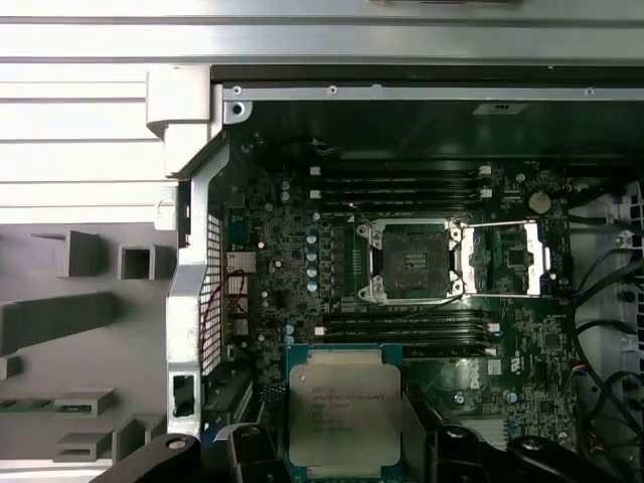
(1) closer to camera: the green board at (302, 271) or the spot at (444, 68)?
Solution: spot at (444, 68)
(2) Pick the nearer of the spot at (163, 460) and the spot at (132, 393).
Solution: spot at (163, 460)
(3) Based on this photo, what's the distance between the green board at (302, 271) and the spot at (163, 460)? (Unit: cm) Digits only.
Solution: 25.8
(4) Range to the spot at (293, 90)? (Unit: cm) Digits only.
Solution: 20.6
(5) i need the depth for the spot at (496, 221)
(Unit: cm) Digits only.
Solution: 35.7
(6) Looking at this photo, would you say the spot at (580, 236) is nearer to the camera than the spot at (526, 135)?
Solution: Nope
